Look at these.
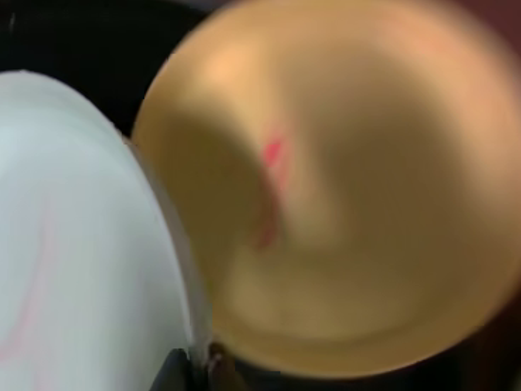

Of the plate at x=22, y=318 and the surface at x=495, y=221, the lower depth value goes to the plate at x=22, y=318.
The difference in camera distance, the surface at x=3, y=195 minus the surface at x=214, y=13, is -15 cm.
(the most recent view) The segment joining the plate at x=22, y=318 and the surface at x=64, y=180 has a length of 4 cm.
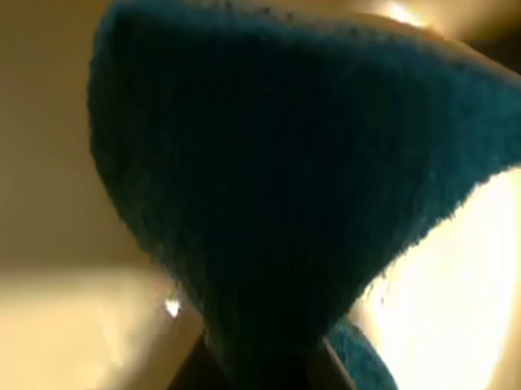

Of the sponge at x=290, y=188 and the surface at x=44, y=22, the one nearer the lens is the sponge at x=290, y=188.
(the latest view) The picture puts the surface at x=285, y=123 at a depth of 6 cm.
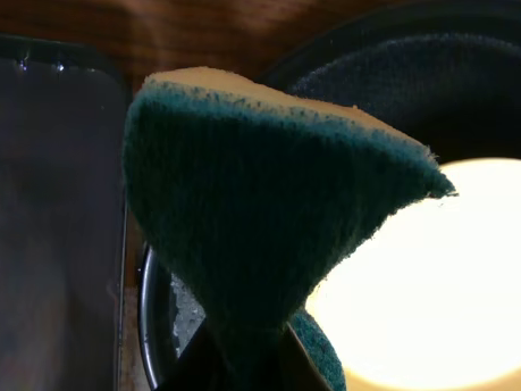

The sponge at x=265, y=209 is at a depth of 7 cm.
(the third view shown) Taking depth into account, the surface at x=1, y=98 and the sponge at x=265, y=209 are 18 cm apart.
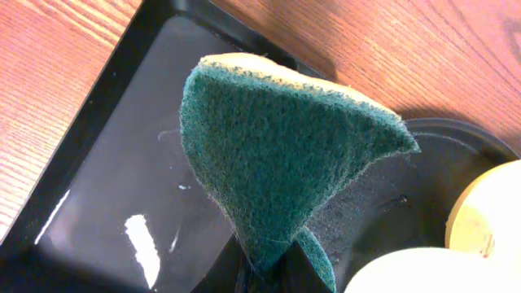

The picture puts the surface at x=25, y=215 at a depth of 19 cm.
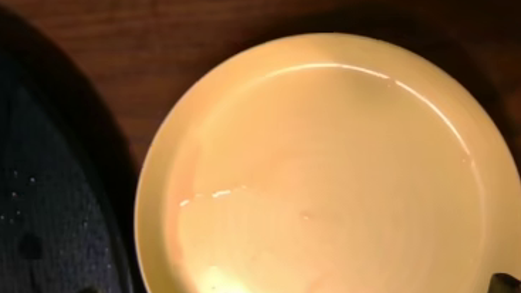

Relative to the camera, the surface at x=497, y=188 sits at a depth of 21 cm.
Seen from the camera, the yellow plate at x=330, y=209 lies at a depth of 24 cm.
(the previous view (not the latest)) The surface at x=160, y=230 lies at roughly 25 cm from the camera.
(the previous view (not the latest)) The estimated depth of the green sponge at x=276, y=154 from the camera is 7 cm.
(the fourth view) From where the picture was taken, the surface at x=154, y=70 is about 23 cm away.
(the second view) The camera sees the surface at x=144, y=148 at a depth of 7 cm.
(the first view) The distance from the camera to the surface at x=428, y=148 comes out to 23 cm.
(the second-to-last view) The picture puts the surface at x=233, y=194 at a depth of 7 cm.
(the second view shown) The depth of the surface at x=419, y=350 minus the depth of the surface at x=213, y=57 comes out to 7 cm.
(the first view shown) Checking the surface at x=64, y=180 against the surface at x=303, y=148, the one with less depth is the surface at x=64, y=180.
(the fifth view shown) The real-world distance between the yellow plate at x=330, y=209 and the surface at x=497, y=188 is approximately 8 cm.
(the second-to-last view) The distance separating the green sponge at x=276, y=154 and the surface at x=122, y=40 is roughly 18 cm.
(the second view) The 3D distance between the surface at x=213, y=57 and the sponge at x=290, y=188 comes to 2 cm.
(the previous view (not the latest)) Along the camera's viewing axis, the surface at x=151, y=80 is 23 cm out.
